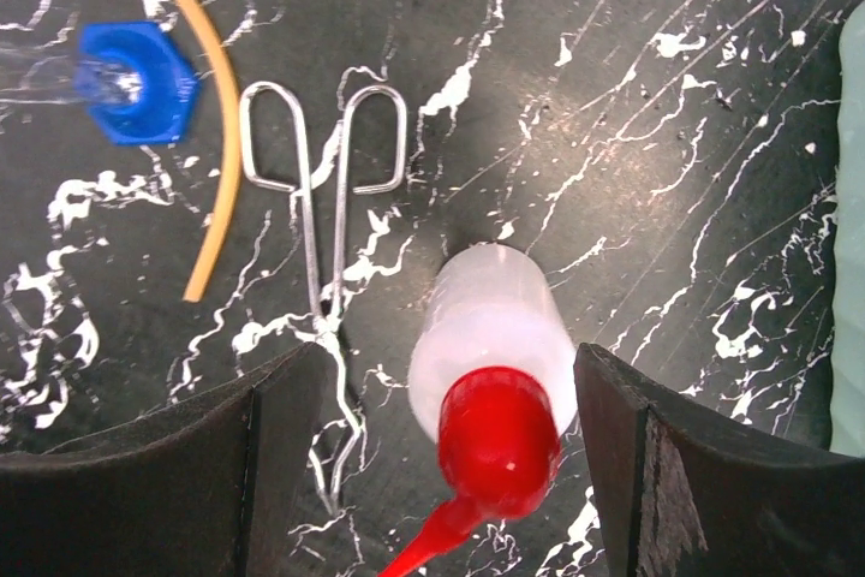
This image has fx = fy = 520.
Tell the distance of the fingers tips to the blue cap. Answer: Around 18.9 cm.
